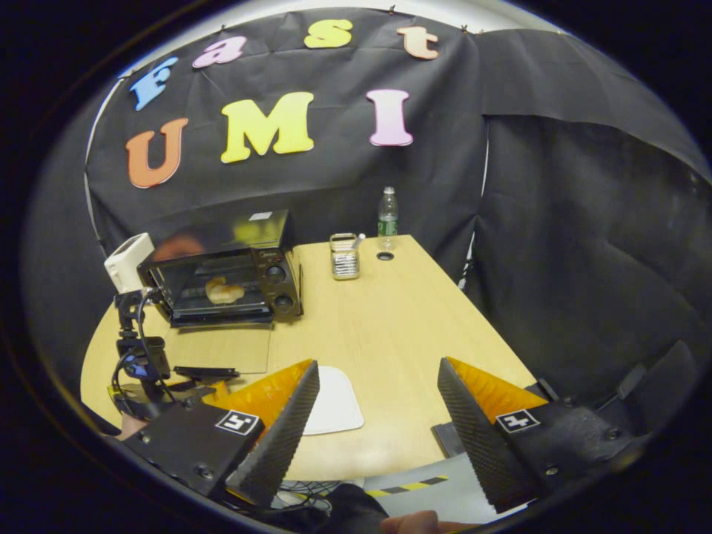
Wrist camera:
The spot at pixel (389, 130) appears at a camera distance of 793 mm.
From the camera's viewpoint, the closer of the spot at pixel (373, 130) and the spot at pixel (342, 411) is the spot at pixel (342, 411).
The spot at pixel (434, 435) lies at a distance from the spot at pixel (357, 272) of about 474 mm.
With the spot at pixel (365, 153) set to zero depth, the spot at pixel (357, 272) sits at -201 mm.
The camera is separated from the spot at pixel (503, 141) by 745 mm.
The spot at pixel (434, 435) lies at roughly 240 mm from the camera.
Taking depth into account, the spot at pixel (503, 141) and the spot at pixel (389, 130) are 509 mm apart.
